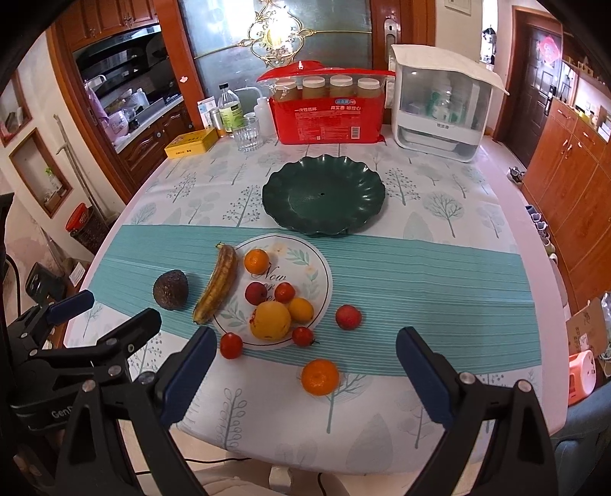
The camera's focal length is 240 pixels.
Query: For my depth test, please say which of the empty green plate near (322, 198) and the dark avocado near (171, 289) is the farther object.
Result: the empty green plate
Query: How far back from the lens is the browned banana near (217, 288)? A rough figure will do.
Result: 33 cm
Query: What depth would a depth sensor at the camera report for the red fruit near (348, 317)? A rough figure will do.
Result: 29 cm
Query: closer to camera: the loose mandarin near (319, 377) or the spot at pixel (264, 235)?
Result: the loose mandarin near (319, 377)
